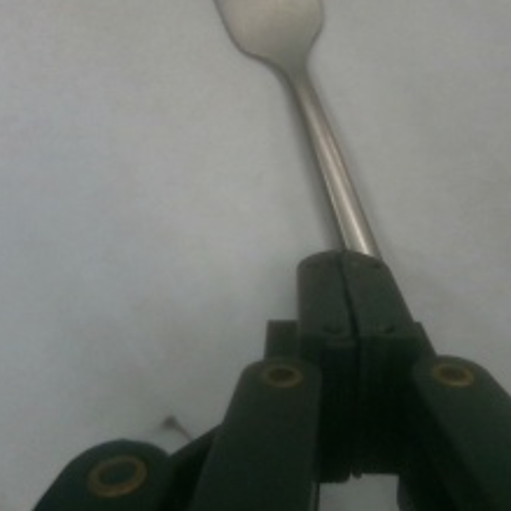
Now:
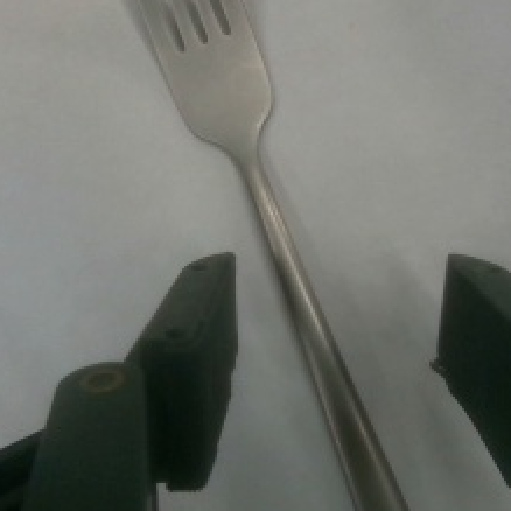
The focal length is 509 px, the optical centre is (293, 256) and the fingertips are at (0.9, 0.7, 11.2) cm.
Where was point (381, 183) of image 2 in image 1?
[438, 97]
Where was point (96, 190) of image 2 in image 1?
[137, 109]
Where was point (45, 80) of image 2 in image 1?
out of view
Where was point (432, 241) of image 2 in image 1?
[496, 156]
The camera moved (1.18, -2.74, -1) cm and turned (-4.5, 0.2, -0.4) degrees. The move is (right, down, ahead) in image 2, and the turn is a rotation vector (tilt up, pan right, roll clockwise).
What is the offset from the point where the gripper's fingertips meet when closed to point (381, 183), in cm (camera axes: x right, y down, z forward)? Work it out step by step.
In image 1: (438, 97)
Lens distortion: small
Corrected for the turn = (438, 97) rotated by (4.5, -0.2, 0.4) degrees = (441, 53)
Parallax in y = 53 − 183 = -130 px
Pixels from centre = 53 − 256 = -203 px
Depth = (focal length × move down − pixels from centre × move ahead) ÷ parallax = (509 × (-2.74) − (-203) × (-1)) ÷ (-130) = (-1394.66 − 203) ÷ (-130) = -1597.66 ÷ (-130) = 12.3 cm
Right of the camera = (x − centre x) × depth ÷ focal length = (381 − 293) × 12.3 ÷ 509 = 2.1 cm
Down from the camera = (y − centre y) × depth ÷ focal length = (183 − 256) × 12.3 ÷ 509 = -1.8 cm
Offset = (right, down, depth) − fingertips = (2.1, -1.8, 12.3) − (0.9, 0.7, 11.2) = (1.2, -2.5, 1.1) cm
Would the fingertips close on that exact spot? no
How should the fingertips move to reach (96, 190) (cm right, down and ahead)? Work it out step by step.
In image 1: (137, 109)
Lens distortion: small
Corrected for the turn = (137, 109) rotated by (4.5, -0.2, 0.4) degrees = (132, 63)
Parallax in y = 63 − 190 = -127 px
Pixels from centre = 63 − 256 = -193 px
Depth = (focal length × move down − pixels from centre × move ahead) ÷ parallax = (509 × (-2.74) − (-193) × (-1)) ÷ (-127) = (-1394.66 − 193) ÷ (-127) = -1587.66 ÷ (-127) = 12.5 cm
Right of the camera = (x − centre x) × depth ÷ focal length = (96 − 293) × 12.5 ÷ 509 = -4.8 cm
Down from the camera = (y − centre y) × depth ÷ focal length = (190 − 256) × 12.5 ÷ 509 = -1.6 cm
Offset = (right, down, depth) − fingertips = (-4.8, -1.6, 12.5) − (0.9, 0.7, 11.2) = (-5.7, -2.3, 1.3) cm
Would the fingertips close on that exact spot? no
